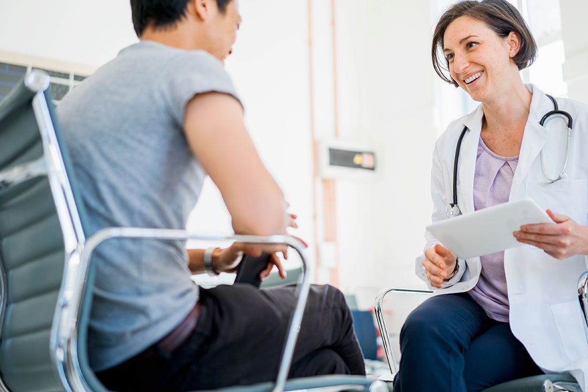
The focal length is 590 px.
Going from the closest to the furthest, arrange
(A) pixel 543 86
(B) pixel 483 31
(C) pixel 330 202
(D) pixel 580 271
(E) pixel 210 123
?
1. (E) pixel 210 123
2. (D) pixel 580 271
3. (B) pixel 483 31
4. (A) pixel 543 86
5. (C) pixel 330 202

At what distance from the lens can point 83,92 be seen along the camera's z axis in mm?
1015

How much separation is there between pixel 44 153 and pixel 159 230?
0.19 meters

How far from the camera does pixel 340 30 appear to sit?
4.61 m

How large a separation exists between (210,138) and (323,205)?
135 inches

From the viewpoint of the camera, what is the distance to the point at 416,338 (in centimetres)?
143

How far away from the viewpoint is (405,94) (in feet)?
14.4

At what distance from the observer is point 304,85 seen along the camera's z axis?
4.35 m

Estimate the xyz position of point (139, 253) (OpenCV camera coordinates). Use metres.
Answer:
(-0.24, 0.09, 0.91)

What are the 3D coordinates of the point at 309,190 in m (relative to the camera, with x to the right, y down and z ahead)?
(0.11, -0.04, 4.25)

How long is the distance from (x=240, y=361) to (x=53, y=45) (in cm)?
295

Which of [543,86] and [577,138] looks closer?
[577,138]

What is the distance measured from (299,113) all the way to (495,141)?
8.63ft

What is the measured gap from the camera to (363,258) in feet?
14.5

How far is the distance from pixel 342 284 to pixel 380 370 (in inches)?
42.6

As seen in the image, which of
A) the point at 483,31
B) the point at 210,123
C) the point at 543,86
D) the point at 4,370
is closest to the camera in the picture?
the point at 210,123

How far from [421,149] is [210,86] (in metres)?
3.49

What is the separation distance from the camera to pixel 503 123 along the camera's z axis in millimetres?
1754

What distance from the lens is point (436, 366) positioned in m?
1.37

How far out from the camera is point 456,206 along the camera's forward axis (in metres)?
1.68

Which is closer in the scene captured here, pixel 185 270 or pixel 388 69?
pixel 185 270

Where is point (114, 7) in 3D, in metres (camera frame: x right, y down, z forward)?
(-1.09, -1.14, 3.60)
